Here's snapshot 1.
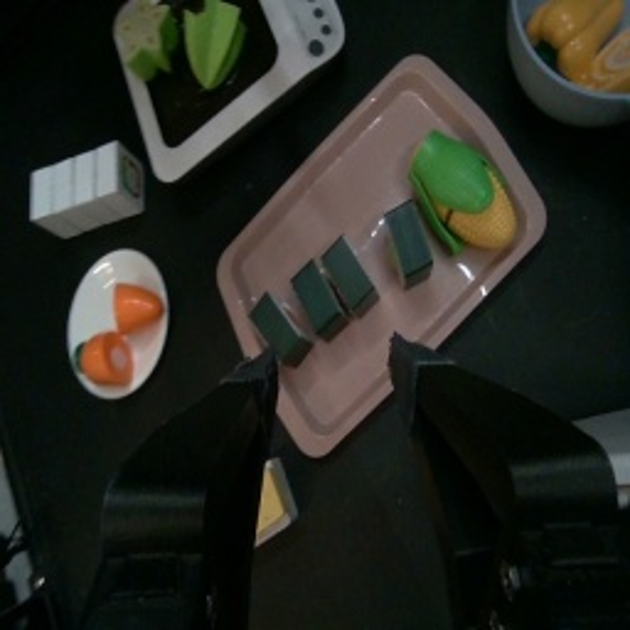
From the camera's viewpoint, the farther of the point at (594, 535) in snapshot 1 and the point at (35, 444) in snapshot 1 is the point at (35, 444) in snapshot 1.
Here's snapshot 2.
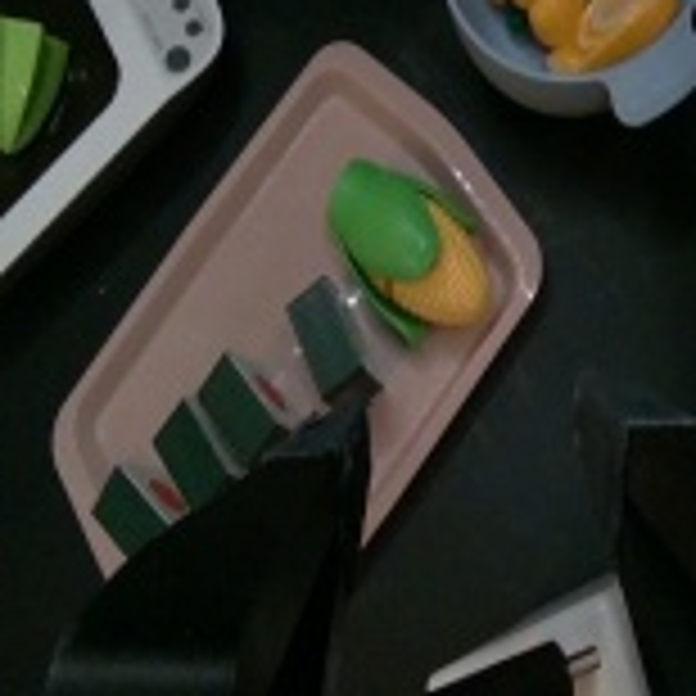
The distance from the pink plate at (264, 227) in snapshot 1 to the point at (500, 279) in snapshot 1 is 18 centimetres.
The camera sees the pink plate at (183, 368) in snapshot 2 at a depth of 36 centimetres.
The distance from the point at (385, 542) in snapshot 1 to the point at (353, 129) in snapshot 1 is 23 centimetres.
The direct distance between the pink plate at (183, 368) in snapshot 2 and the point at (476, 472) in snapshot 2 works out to 15 centimetres.
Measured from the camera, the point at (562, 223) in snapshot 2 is 32 centimetres away.
